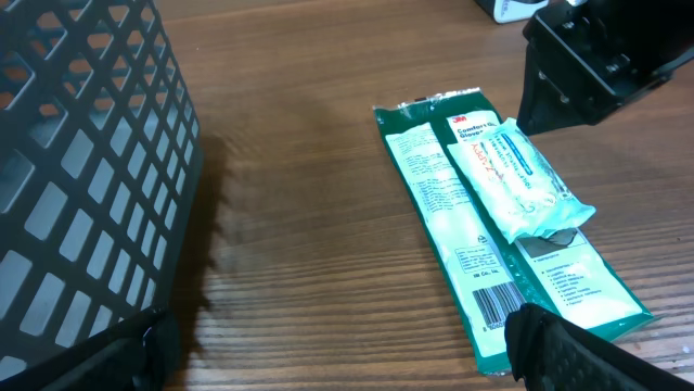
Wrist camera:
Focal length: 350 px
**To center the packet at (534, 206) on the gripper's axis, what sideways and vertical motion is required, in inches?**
6.1 in right / 2.6 in down

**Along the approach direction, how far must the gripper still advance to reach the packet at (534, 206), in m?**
0.189 m

